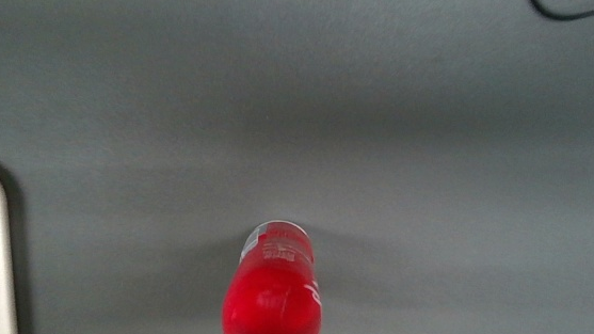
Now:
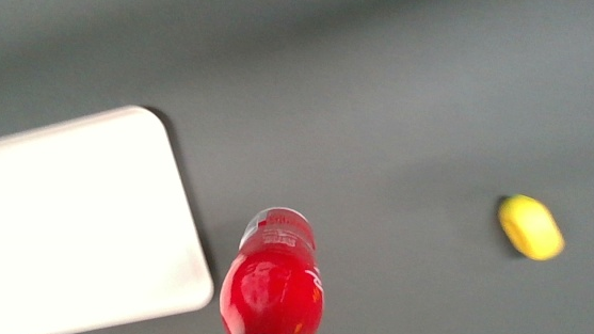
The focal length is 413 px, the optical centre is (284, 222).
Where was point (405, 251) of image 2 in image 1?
out of view
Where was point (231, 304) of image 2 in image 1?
moved
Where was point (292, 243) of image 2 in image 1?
moved
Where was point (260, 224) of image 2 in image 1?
moved
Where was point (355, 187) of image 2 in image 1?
out of view
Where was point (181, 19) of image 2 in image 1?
[73, 49]
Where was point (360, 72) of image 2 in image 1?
[322, 208]
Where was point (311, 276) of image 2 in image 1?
moved
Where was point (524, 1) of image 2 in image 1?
[575, 184]
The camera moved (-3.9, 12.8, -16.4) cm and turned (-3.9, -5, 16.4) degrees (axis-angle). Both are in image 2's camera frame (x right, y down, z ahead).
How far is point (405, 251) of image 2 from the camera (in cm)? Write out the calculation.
Same point in image 1: out of view, so can't triangulate
Depth ≈ 52.7 cm
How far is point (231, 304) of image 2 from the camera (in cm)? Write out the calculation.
Same point in image 1: it moved, so can't triangulate
Depth ≈ 17.3 cm
